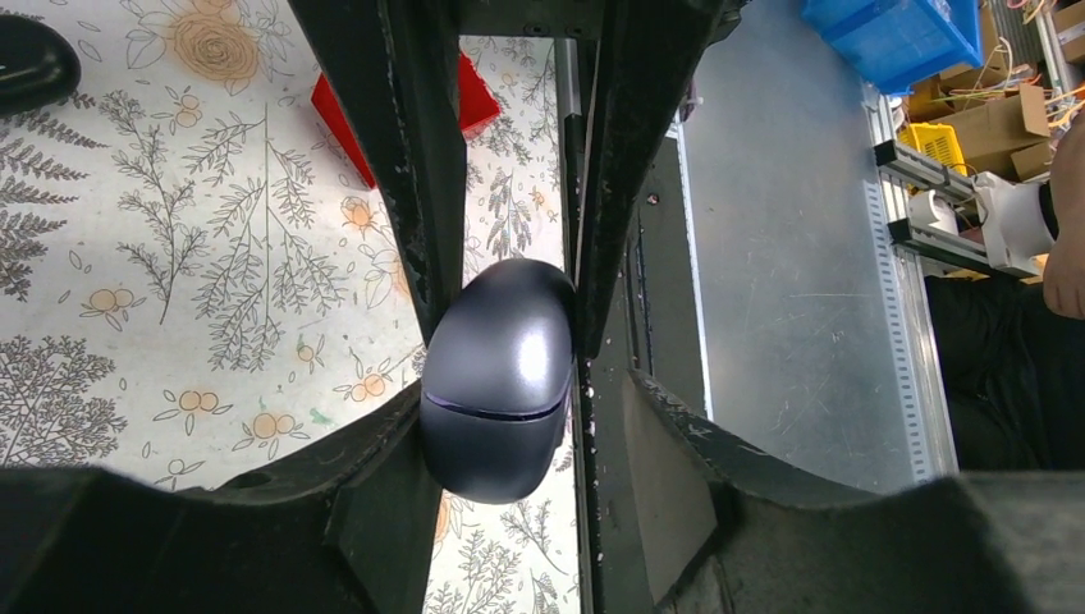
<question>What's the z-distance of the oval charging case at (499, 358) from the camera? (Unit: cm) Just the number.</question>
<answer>10.1</answer>
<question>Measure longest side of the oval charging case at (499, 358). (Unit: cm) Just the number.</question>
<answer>5.0</answer>
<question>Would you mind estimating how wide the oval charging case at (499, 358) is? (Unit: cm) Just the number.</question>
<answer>2.9</answer>
